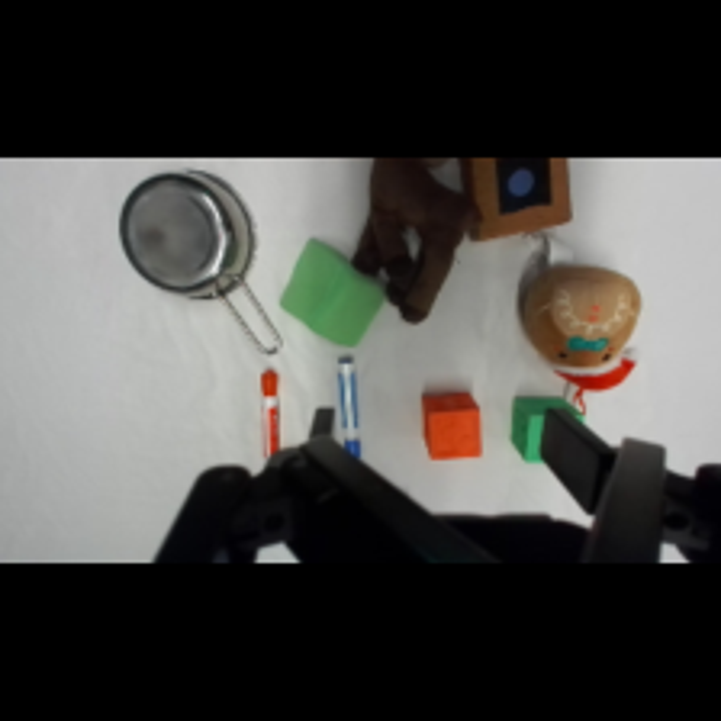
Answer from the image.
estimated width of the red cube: 59 mm
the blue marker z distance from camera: 454 mm
